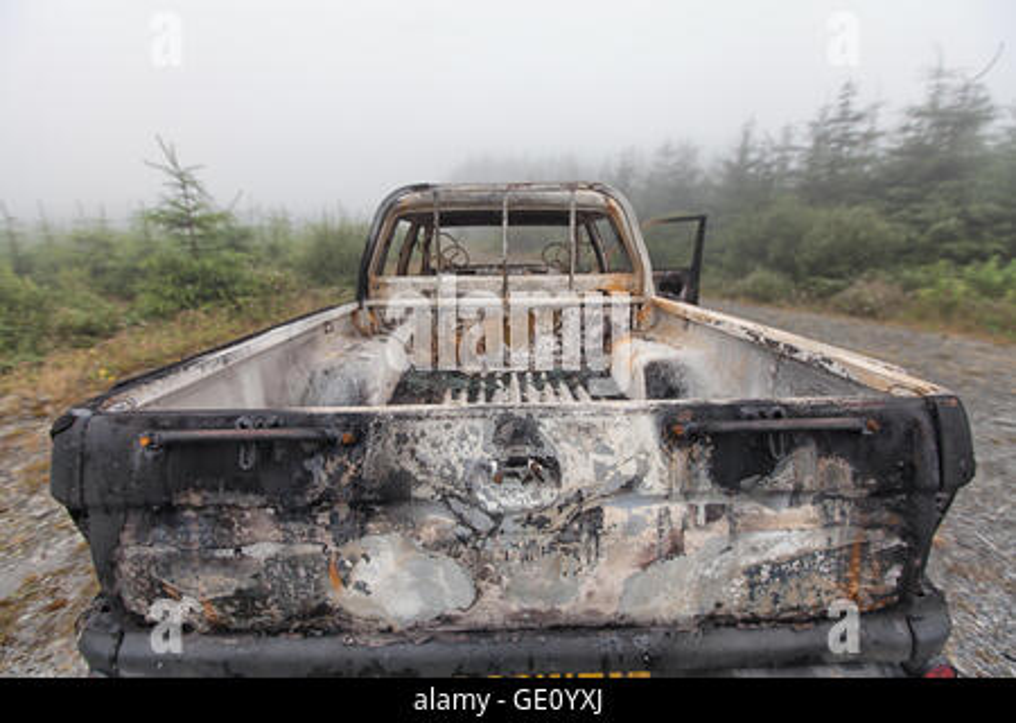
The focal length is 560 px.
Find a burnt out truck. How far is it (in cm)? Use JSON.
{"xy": [513, 475], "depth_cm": 100.2}
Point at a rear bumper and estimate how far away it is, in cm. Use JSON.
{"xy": [520, 647], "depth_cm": 101.0}
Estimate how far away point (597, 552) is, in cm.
100.9
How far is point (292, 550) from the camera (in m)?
1.00
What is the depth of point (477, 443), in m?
1.00
